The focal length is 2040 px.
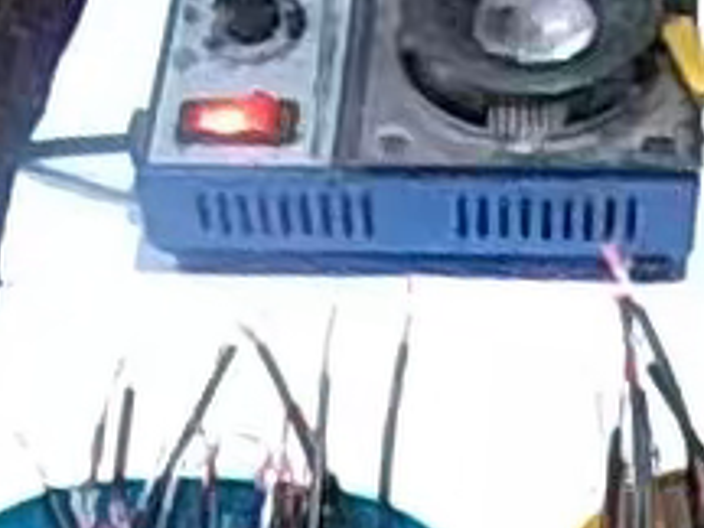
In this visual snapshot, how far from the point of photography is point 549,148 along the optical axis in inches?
21.11

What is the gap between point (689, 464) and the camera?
18.63 inches

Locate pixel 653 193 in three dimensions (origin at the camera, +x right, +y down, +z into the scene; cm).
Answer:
(8.0, -1.8, 54.0)

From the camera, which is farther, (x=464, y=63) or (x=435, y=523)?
(x=464, y=63)

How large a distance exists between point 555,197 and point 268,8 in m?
0.097

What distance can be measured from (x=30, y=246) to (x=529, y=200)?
14.4 cm

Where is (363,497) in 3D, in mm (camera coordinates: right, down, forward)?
(3, 55, 476)

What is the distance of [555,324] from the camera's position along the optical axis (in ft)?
1.589

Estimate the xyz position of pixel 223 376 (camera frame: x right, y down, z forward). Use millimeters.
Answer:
(-31, 27, 487)

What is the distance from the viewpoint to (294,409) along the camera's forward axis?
482 millimetres

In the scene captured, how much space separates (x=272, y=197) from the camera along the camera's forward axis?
0.542 metres

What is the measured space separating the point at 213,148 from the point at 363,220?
0.044m

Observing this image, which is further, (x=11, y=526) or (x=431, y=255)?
(x=431, y=255)

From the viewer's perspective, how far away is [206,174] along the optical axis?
542 millimetres

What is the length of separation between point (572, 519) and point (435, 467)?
0.112 ft

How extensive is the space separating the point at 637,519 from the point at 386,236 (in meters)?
0.113

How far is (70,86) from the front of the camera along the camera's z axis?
2.048ft

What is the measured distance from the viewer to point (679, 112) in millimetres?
538

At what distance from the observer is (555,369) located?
48.1 centimetres

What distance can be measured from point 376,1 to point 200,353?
13.1 centimetres
